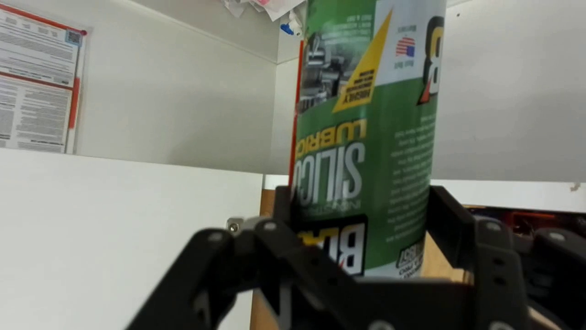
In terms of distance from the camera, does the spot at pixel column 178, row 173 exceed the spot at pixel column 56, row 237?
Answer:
Yes.
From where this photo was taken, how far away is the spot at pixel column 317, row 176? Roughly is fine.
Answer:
The spot at pixel column 317, row 176 sits about 0.13 m away.
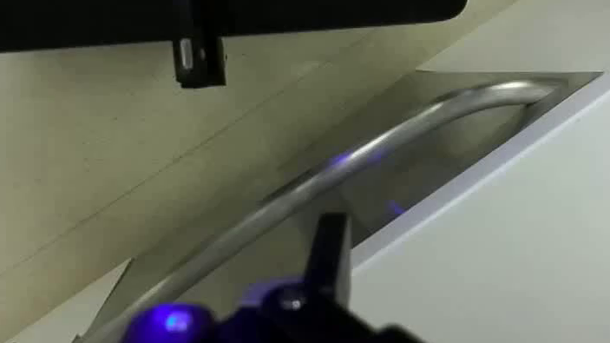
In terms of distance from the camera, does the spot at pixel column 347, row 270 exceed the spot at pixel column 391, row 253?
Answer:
No.
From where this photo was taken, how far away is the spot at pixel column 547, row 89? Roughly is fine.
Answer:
The spot at pixel column 547, row 89 sits about 0.43 m away.
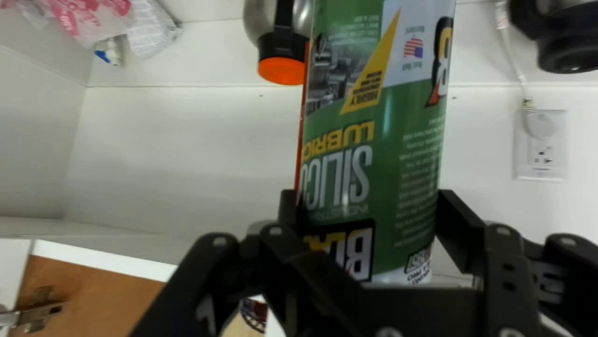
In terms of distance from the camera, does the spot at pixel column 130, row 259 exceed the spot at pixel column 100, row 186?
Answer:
No.
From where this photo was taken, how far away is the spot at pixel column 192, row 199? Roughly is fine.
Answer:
The spot at pixel column 192, row 199 sits about 0.68 m away.
